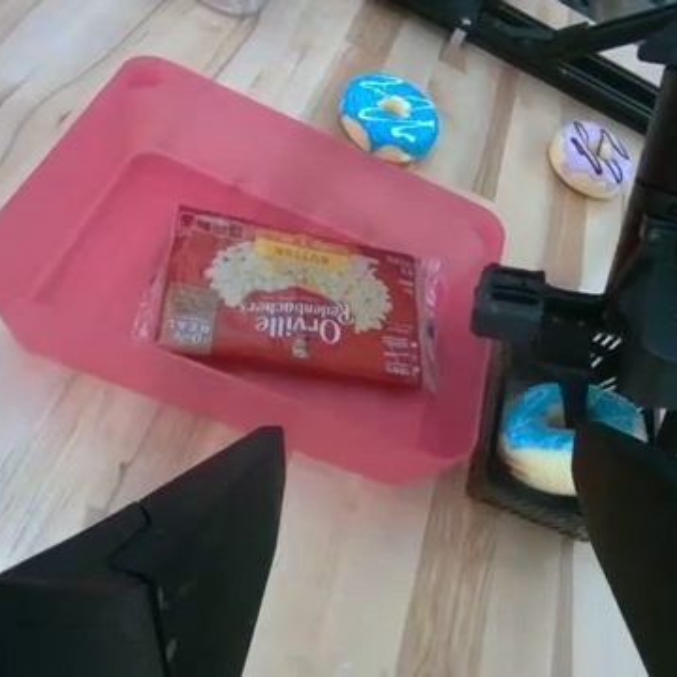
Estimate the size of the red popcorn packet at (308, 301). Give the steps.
Real span: about 17.5 cm
Edge pixels: (157, 276), (432, 322)
Apparent span = sqrt((432 - 157)^2 + (322 - 276)^2) = 279 px
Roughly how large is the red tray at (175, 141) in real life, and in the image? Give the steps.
Real span: about 25.5 cm
Edge pixels: (31, 179), (486, 361)
Apparent span = sqrt((486 - 31)^2 + (361 - 179)^2) = 490 px
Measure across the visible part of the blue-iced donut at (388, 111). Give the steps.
Real span: about 8.1 cm
Edge pixels: (342, 94), (434, 140)
Apparent span = sqrt((434 - 342)^2 + (140 - 94)^2) = 103 px
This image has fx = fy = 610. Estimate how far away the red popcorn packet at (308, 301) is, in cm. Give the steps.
Distance from the camera = focal length * real span / apparent span = 610 * 17.5 / 279 = 38.3 cm
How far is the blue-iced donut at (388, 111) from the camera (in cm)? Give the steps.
Distance from the camera = focal length * real span / apparent span = 610 * 8.1 / 103 = 48.0 cm
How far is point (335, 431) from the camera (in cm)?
30.7
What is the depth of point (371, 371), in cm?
37.1
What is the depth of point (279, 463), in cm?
10.0
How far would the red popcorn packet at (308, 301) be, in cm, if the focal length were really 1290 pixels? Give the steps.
Distance from the camera = focal length * real span / apparent span = 1290 * 17.5 / 279 = 80.9 cm
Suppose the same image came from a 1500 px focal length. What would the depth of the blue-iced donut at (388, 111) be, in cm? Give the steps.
Distance from the camera = focal length * real span / apparent span = 1500 * 8.1 / 103 = 118.0 cm
